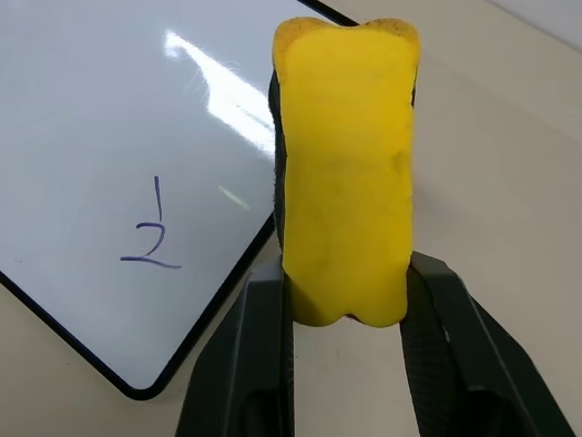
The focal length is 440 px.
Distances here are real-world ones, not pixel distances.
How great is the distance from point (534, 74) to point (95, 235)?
11.66 inches

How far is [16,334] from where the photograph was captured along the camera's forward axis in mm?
219

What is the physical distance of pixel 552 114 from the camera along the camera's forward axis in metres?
0.288

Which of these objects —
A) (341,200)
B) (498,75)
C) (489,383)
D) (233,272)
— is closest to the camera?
(489,383)

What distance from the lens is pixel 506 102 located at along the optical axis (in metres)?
0.289

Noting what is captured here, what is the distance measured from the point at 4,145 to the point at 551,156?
1.061 ft

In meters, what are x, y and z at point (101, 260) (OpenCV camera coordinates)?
(-0.095, 0.021, 0.221)

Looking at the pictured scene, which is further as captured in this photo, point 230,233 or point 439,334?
point 230,233

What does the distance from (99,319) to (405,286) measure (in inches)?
7.18

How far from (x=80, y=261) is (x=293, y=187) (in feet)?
0.578

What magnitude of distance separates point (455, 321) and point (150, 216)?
178mm

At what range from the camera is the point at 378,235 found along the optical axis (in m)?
0.084

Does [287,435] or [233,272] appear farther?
[233,272]

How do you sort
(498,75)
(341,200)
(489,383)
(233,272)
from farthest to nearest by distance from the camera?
(498,75) → (233,272) → (341,200) → (489,383)

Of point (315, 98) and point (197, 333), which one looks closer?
point (315, 98)

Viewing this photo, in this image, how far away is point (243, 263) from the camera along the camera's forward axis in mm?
210

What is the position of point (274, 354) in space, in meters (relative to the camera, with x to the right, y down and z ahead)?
(-0.002, 0.020, 0.064)

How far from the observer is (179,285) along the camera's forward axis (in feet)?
0.700

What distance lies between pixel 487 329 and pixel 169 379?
0.183 metres

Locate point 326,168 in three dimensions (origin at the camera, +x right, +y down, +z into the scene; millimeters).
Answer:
(7, -10, 85)

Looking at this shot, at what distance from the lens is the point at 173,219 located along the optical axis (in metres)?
0.216

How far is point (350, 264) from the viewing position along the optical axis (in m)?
0.083

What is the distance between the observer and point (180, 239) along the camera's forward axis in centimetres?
21.5
